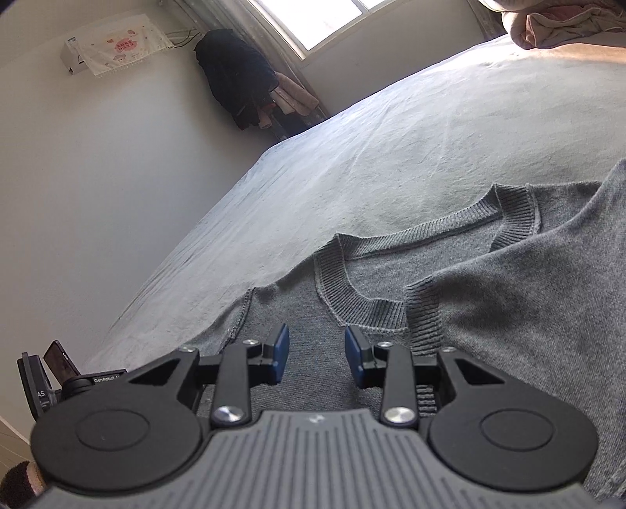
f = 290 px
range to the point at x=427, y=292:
0.15 metres
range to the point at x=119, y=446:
0.04 metres
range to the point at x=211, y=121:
2.11 metres
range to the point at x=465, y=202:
0.21 metres
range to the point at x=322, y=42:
1.91 metres
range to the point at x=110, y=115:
1.47 metres
